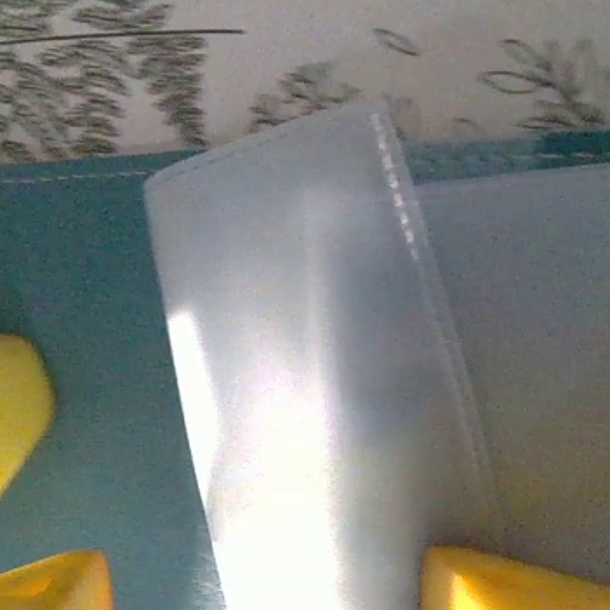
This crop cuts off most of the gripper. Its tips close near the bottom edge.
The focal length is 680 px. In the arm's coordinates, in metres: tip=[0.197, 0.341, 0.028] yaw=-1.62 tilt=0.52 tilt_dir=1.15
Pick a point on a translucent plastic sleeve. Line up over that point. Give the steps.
Translucent plastic sleeve: pixel (306, 397)
Where the gripper would land: (293, 551)
Gap right in the picture ≈ 0.002 m
Gap up in the picture ≈ 0.024 m
Picture right, in the arm's axes = (cos(yaw), sin(yaw)) = (cos(-1.62), sin(-1.62)) = (-0.049, -0.999)
Picture up, in the arm's axes = (-sin(yaw), cos(yaw)) = (0.999, -0.049)
Move = gap right * picture right + gap up * picture up = 0.002 * (-0.049, -0.999) + 0.024 * (0.999, -0.049) = (0.024, -0.003) m
New position = tip + move = (0.197, 0.341) + (0.024, -0.003) = (0.221, 0.338) m
Distance to move = sqrt(0.024^2 + (-0.003)^2) = 0.024 m
Lined up before moving (within 0.02 m)? 0.024 >= 0.02, so no
